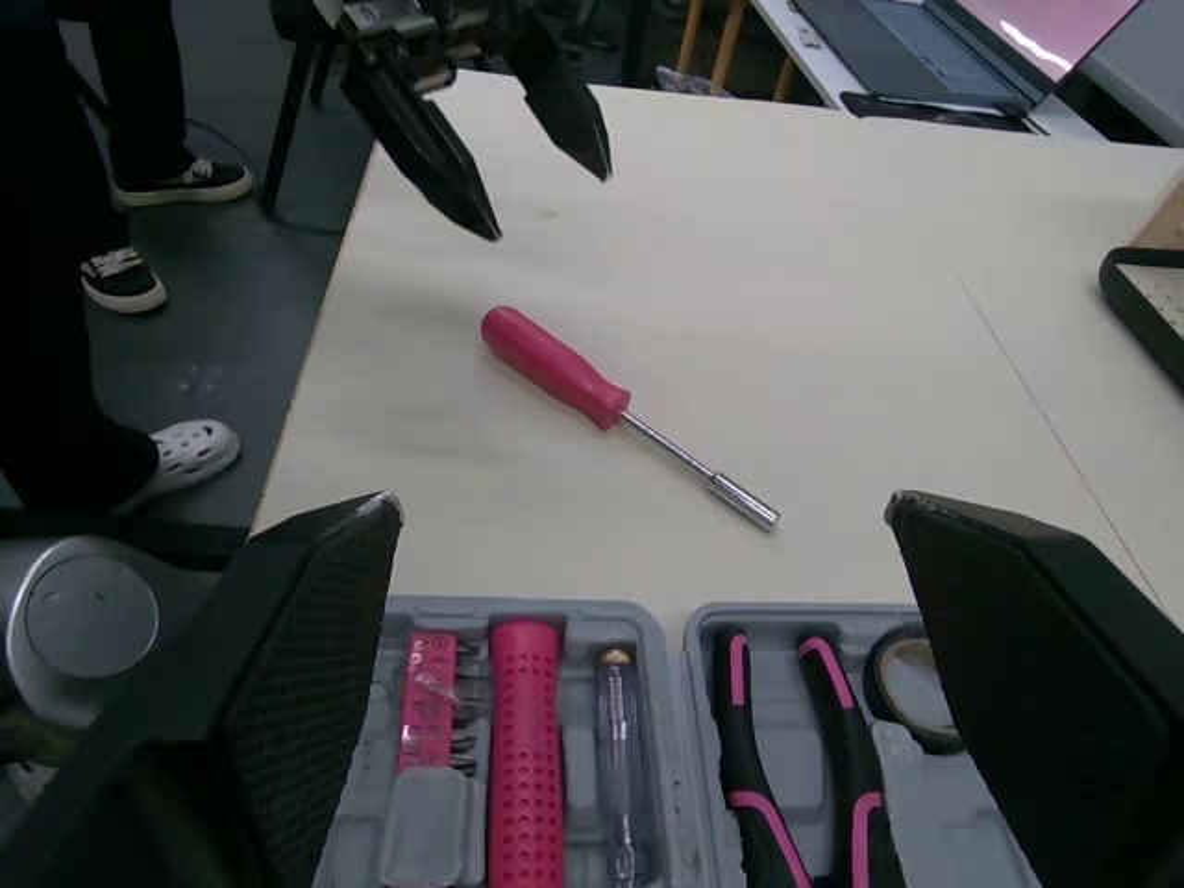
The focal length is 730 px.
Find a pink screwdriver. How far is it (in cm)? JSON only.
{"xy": [511, 333], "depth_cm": 35.7}
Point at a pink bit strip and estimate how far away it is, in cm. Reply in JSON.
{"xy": [811, 646], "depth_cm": 26.2}
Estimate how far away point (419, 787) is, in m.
0.214
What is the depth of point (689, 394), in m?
0.369
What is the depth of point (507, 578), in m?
0.288
